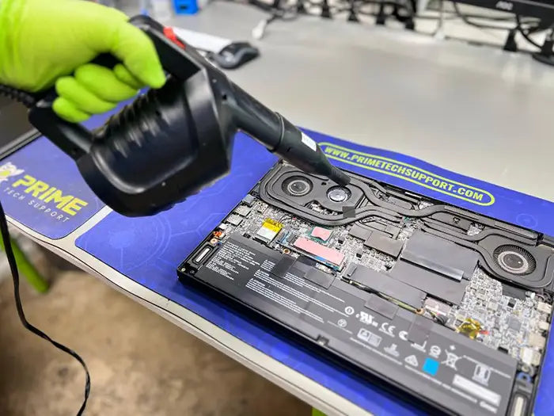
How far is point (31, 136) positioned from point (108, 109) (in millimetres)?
585

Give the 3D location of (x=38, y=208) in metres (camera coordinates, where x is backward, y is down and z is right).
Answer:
(-0.87, 0.00, -0.47)

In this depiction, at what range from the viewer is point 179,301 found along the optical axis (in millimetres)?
702

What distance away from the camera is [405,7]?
1389 mm

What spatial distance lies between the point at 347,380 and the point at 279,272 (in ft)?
0.59

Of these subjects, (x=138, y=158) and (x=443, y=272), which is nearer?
(x=138, y=158)

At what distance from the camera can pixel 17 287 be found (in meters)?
0.83

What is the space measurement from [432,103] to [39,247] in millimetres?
1208

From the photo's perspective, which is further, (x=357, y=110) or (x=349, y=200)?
(x=357, y=110)

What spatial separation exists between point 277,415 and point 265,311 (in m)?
0.59

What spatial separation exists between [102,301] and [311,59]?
96 cm

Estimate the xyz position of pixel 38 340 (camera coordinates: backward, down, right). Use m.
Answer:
(-1.26, 0.38, -0.68)

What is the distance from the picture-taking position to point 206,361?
3.99 ft

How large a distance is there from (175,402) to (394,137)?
0.86 m

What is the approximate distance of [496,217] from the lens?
0.81 metres

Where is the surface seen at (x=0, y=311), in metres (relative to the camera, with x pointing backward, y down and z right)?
(-1.33, 0.31, -0.83)

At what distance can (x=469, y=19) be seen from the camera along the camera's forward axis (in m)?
1.38

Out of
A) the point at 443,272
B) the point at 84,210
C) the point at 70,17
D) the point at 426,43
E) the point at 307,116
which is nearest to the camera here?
the point at 70,17

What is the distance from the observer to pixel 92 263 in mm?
774

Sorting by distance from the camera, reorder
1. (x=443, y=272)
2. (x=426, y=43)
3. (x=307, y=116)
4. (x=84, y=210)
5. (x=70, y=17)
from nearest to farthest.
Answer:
(x=70, y=17), (x=443, y=272), (x=84, y=210), (x=307, y=116), (x=426, y=43)

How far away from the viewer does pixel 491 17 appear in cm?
136

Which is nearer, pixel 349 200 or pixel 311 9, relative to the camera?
pixel 349 200

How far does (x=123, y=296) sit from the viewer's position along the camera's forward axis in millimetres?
1342
